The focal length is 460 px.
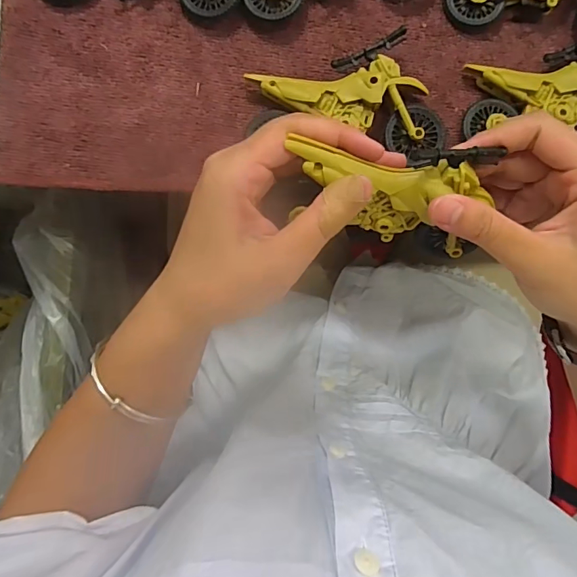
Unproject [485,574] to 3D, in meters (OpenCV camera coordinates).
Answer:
(0.084, 0.120, 0.202)

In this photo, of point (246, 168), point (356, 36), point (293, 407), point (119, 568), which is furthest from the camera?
point (293, 407)

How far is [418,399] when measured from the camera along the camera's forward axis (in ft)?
1.225

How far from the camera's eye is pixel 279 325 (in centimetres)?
41.3

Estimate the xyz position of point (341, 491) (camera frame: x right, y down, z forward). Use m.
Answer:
(0.027, 0.099, 0.239)

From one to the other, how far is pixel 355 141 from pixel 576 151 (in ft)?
0.321

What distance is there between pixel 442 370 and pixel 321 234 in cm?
23.7

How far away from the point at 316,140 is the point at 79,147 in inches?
6.26

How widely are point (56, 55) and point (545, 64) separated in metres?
0.298

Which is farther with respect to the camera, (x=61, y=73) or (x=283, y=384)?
(x=283, y=384)

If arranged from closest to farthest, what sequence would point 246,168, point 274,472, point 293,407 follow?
1. point 246,168
2. point 274,472
3. point 293,407

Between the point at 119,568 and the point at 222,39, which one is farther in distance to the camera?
the point at 222,39

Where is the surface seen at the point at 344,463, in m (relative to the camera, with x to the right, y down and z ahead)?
(0.034, 0.098, 0.274)

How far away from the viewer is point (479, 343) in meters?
0.405

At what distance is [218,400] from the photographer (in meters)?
0.404

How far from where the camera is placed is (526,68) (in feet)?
0.885

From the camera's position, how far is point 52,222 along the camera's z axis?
1.295 ft

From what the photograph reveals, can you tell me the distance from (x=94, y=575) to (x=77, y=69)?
0.258 m

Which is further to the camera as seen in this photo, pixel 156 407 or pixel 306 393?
pixel 306 393

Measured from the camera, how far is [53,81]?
0.907 feet

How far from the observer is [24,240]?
1.349 ft

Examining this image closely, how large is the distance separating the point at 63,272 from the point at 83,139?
0.490 ft

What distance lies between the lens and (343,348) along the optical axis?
1.246 feet
